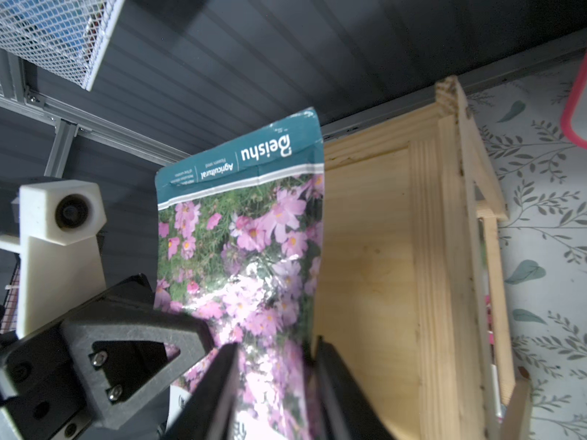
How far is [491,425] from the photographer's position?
0.10 meters

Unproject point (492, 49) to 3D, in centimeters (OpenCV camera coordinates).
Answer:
(25.4, -20.4, 32.9)

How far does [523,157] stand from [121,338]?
0.39 m

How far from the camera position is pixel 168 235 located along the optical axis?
0.14 metres

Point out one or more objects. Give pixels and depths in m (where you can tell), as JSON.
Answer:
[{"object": "board", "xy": [369, 266]}, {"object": "bag", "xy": [243, 236], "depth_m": 0.117}]

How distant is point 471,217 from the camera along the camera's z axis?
0.362ft

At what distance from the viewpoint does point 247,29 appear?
0.34 meters

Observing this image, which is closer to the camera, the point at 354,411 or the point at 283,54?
the point at 354,411

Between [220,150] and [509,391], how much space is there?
0.31m

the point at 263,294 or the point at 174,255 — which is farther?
the point at 174,255

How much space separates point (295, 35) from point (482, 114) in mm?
259

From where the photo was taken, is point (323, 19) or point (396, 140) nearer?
point (396, 140)

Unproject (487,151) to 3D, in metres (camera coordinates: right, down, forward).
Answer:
(0.228, -0.076, 0.304)

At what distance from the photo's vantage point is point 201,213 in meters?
0.13

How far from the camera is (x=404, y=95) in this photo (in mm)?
410

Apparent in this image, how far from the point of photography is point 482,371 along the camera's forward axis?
9.7cm

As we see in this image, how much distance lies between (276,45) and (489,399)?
16.13 inches

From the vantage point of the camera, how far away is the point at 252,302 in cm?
10.9
